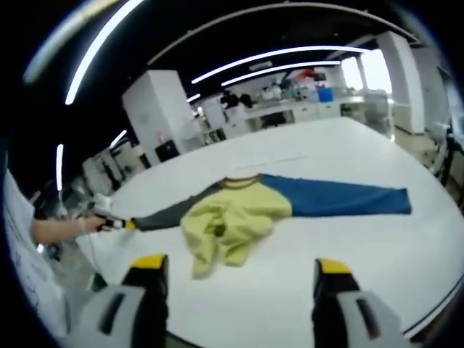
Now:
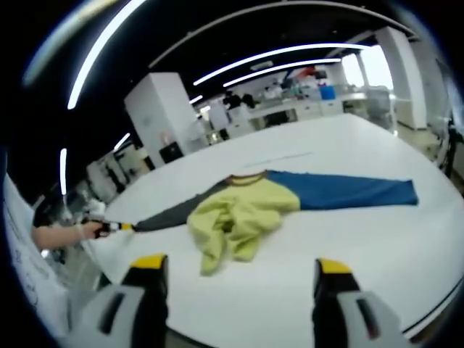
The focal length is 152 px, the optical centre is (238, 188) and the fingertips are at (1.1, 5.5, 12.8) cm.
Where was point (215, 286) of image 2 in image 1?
[208, 289]
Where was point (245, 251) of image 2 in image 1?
[236, 255]
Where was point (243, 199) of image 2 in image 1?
[236, 203]
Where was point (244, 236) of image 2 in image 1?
[235, 241]
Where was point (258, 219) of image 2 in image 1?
[250, 224]
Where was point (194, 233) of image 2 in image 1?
[186, 235]
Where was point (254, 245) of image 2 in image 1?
[245, 250]
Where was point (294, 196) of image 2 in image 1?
[287, 201]
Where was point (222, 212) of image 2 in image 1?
[215, 216]
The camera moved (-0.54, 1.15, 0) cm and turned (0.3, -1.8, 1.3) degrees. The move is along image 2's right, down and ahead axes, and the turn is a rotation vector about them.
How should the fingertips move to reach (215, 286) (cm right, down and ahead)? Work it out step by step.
Match in image 1: (208, 289)
Lens distortion: too large to triangulate
Estimated depth: about 22.3 cm
Right of the camera: about -4.0 cm
Down from the camera: about 17.2 cm
Offset = (right, down, depth) - fingertips = (-4.0, 17.2, 22.3) - (1.1, 5.5, 12.8) = (-5.1, 11.7, 9.5) cm
If I closed now, would that point be between the fingertips? no
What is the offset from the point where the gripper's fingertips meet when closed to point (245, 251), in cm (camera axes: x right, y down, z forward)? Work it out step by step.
Match in image 1: (236, 255)
Lens distortion: small
With the camera's turn undone = (236, 255) rotated by (-0.3, 1.8, -1.3) degrees = (242, 256)
Parallax in y = 256 - 251 = 5 px, too small to triangulate
Estimated depth: about 26.3 cm
Right of the camera: about 1.3 cm
Down from the camera: about 11.6 cm
Offset = (right, down, depth) - fingertips = (1.3, 11.6, 26.3) - (1.1, 5.5, 12.8) = (0.2, 6.1, 13.5) cm
If I closed now, would that point be between the fingertips? no
